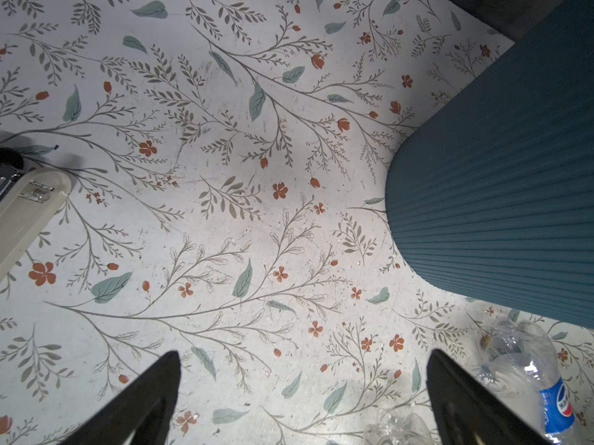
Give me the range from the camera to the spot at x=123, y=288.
Approx. 0.220 meters
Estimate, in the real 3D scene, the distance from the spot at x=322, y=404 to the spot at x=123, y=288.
Approx. 0.210 meters
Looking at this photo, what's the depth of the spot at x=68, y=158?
Approx. 0.222 meters
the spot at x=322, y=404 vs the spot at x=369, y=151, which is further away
The spot at x=369, y=151
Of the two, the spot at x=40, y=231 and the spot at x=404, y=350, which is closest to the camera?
The spot at x=40, y=231
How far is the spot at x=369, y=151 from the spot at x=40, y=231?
Approx. 0.317 meters
